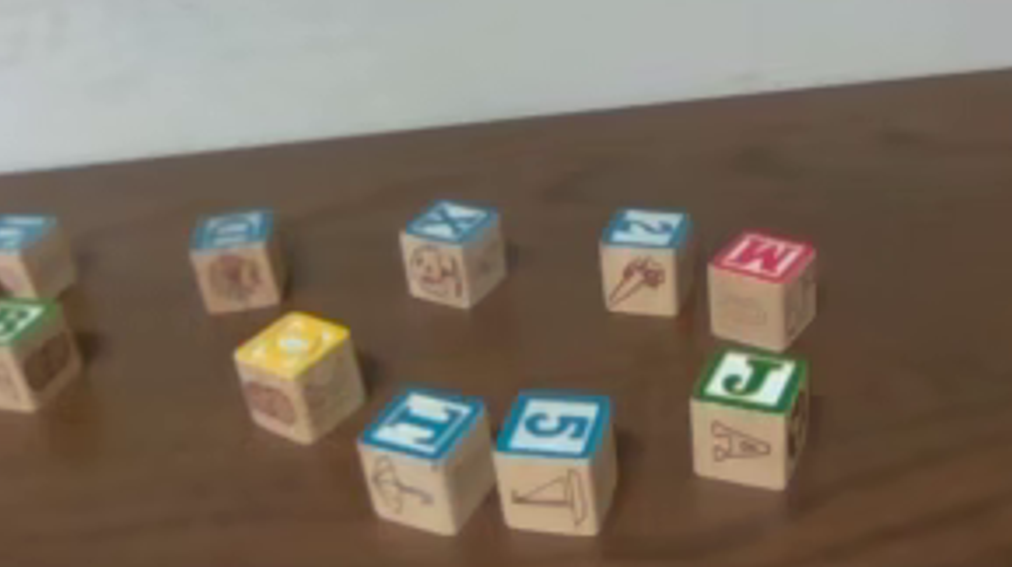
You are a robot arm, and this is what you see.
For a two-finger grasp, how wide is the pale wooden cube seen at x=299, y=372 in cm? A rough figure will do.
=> 4cm
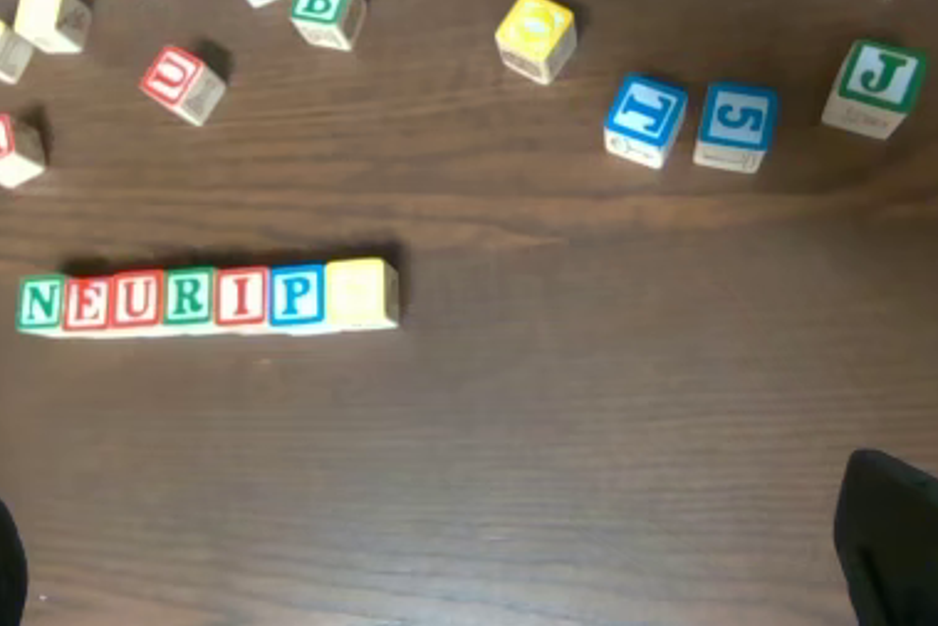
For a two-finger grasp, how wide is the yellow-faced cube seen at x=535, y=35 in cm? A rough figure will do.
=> 4cm
